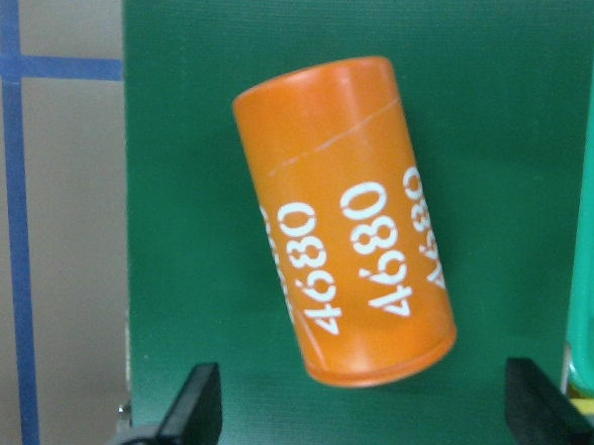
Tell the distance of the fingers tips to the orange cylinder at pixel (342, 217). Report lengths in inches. 3 inches
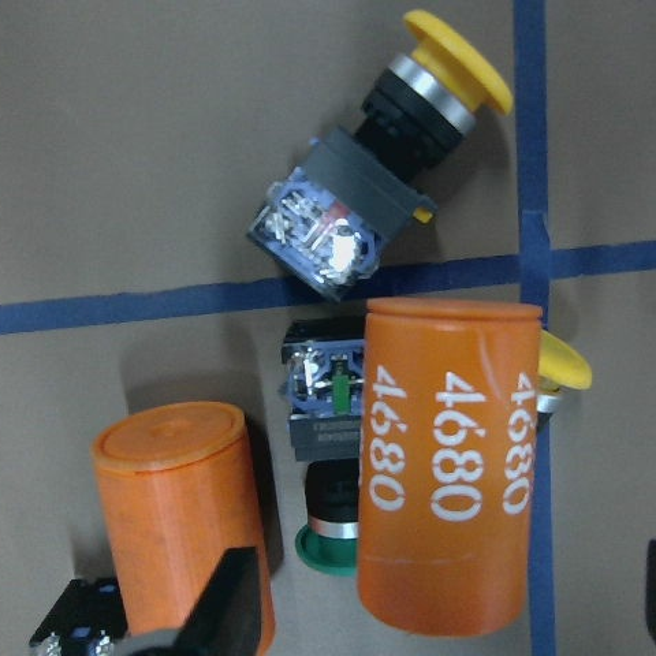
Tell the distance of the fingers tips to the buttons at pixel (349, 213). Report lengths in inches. 4 inches
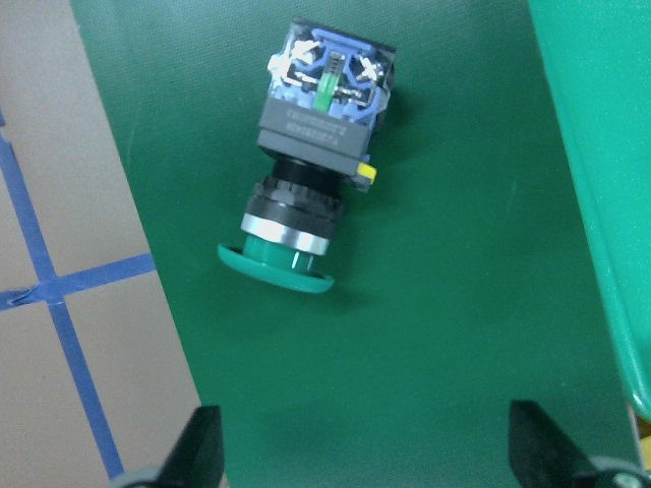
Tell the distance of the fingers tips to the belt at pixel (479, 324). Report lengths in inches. 2 inches
